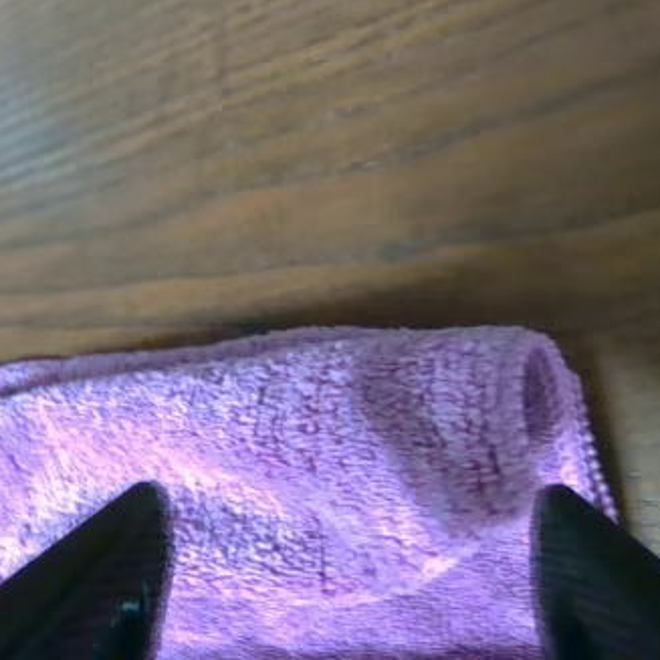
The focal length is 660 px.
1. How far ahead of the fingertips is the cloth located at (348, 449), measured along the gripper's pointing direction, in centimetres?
about 3.5 centimetres
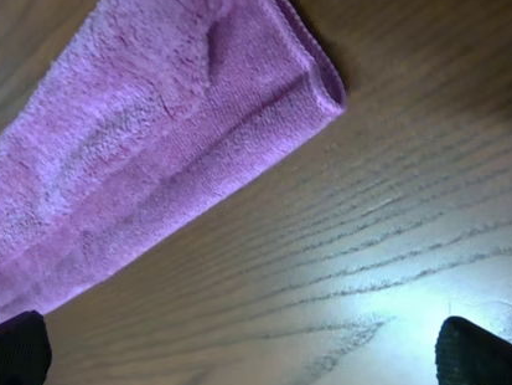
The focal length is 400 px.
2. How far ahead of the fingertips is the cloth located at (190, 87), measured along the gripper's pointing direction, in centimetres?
about 10.1 centimetres
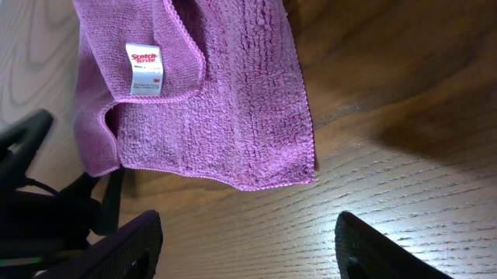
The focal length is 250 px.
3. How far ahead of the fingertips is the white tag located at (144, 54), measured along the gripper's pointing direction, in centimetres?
about 9.4 centimetres
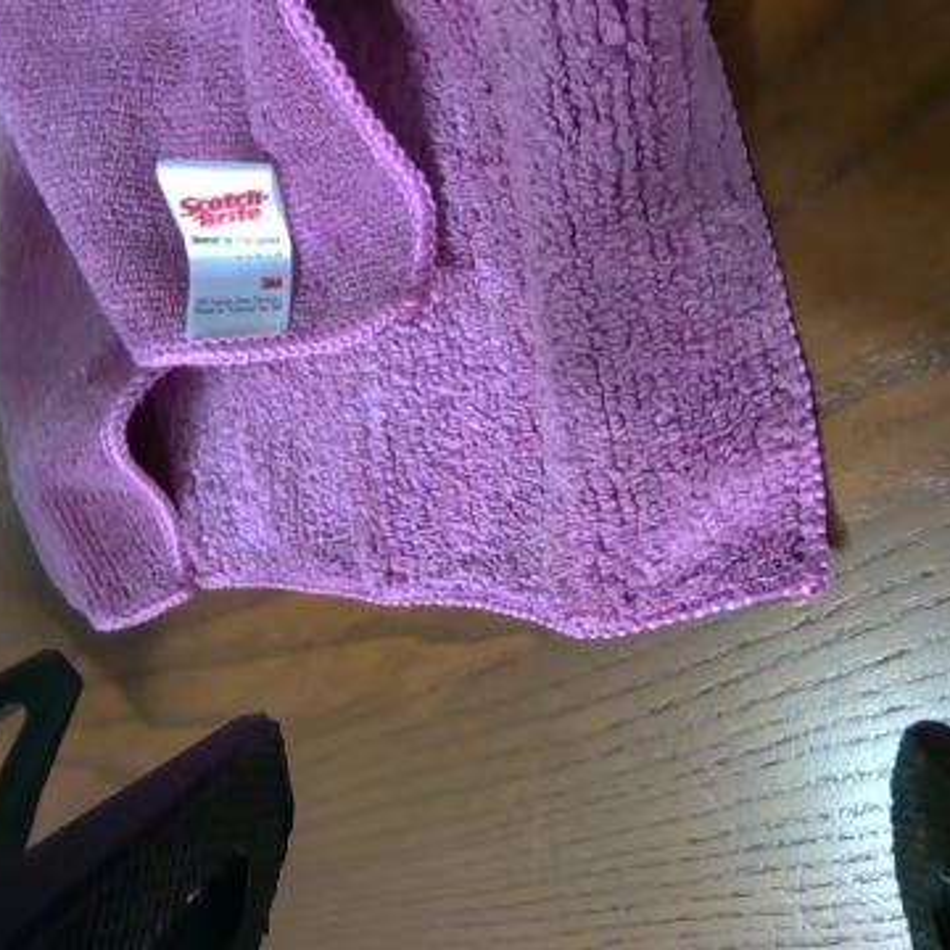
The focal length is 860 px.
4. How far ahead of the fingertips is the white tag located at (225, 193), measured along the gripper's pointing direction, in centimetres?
about 9.3 centimetres
